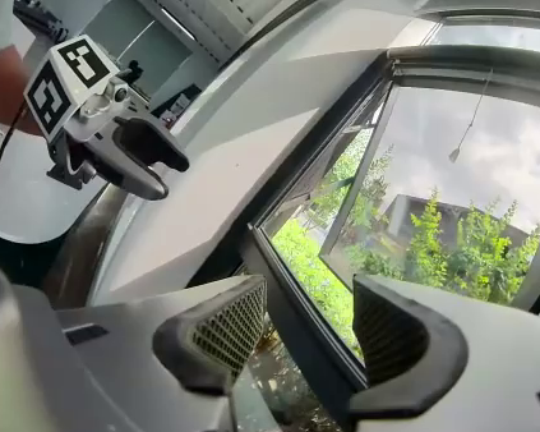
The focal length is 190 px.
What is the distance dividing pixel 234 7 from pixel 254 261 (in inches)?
144.56

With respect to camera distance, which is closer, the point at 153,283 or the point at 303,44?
the point at 303,44

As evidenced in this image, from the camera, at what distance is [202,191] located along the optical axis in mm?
497

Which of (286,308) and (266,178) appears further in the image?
(266,178)

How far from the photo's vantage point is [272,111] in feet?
1.493

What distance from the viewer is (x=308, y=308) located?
35.5 centimetres

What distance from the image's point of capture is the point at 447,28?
1.397 ft

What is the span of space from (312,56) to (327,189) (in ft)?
1.382

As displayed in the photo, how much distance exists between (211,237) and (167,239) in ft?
0.397

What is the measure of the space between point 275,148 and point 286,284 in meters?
0.347

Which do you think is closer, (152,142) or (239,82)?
(152,142)

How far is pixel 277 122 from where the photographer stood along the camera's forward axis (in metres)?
0.475

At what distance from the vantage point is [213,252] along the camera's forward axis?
0.616m

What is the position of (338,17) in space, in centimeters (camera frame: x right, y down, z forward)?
(17.2, -55.7, 35.1)

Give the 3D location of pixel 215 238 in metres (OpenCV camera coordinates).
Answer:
(-0.164, 0.068, 0.590)

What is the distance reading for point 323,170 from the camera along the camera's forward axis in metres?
0.606

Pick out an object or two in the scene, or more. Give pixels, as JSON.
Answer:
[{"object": "thin pull cord", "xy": [469, 127]}, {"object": "insect screen", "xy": [490, 82]}]

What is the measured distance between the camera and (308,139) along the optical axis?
532 mm
